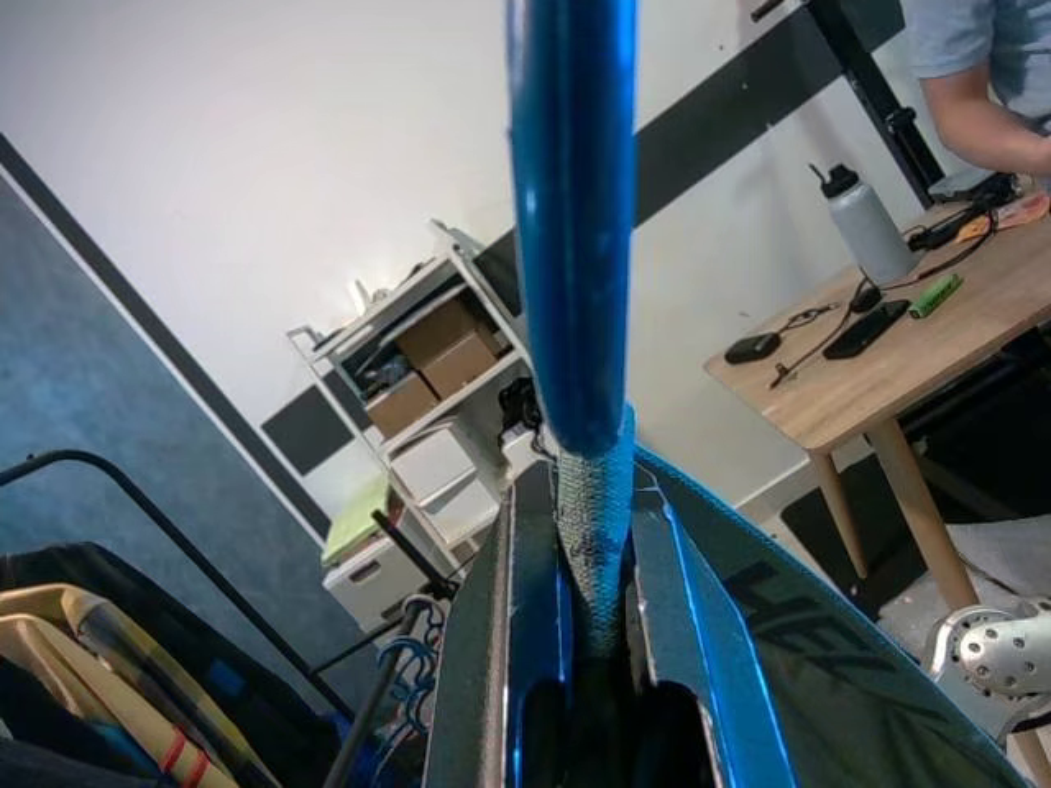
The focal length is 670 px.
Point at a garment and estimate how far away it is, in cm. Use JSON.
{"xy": [82, 614], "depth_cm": 64.3}
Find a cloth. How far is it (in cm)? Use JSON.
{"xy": [298, 742], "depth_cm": 72.1}
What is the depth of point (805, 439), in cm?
103.2
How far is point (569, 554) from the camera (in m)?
0.07
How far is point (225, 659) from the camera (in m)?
0.72
